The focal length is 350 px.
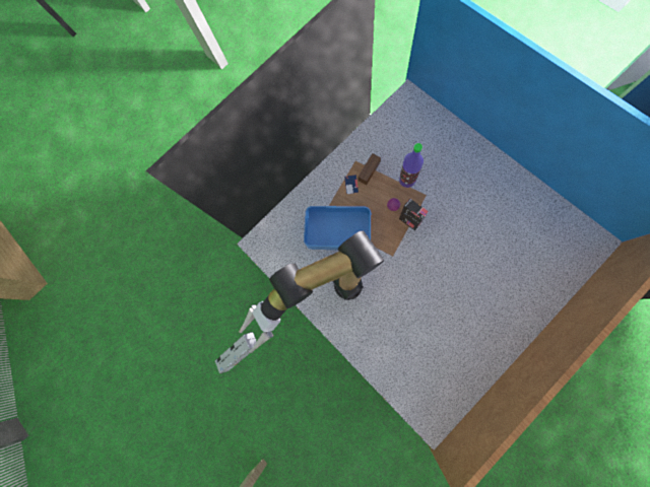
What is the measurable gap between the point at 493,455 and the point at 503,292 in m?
0.628

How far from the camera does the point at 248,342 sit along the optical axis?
1.105 m

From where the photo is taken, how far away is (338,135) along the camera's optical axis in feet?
7.027

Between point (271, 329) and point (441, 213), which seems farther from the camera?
point (441, 213)

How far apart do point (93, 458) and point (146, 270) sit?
1.125 m

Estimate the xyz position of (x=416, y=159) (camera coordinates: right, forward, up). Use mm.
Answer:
(348, 1324, 318)

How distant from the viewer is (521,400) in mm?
1098

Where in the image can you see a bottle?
[411, 166]

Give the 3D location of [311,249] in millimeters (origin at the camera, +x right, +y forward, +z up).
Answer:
(-60, 1523, -24)

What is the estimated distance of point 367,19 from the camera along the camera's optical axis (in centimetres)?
151.5

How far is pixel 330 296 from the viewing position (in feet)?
4.854

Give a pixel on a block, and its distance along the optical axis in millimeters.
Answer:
(369, 168), 1531 millimeters

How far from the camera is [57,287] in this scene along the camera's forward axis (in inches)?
90.79

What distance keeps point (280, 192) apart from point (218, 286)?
710 millimetres

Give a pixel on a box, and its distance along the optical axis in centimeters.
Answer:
(236,353), 113.2 centimeters

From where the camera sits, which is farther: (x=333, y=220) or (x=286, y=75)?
(x=333, y=220)

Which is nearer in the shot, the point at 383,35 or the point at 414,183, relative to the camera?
the point at 414,183

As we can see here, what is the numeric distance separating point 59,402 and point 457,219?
8.293 feet

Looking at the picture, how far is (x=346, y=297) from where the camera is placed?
4.376 feet

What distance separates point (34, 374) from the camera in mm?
2195
